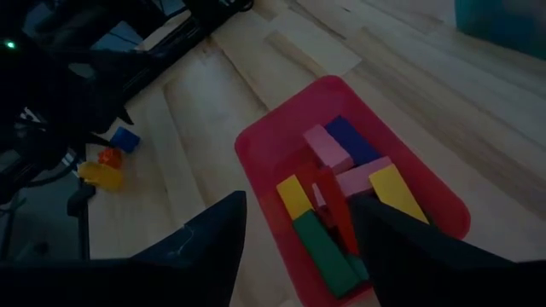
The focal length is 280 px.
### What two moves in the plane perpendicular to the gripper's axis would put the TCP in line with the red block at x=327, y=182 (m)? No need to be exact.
right 0.03 m / down 0.05 m

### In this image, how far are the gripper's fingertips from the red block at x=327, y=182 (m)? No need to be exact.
0.12 m

